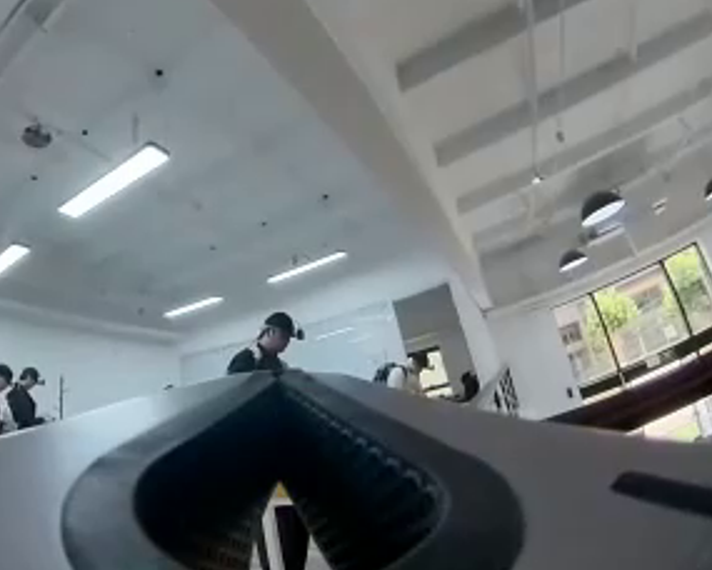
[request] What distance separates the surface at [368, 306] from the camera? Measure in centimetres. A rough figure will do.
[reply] Approximately 560 centimetres.
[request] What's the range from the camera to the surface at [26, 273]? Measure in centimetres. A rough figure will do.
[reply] Approximately 391 centimetres.
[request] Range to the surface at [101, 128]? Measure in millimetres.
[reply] Approximately 2492 millimetres.
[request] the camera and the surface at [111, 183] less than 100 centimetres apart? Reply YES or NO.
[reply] NO.
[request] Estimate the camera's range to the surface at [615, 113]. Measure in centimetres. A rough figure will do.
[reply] Approximately 445 centimetres.
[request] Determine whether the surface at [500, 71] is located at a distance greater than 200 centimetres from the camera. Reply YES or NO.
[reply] YES.
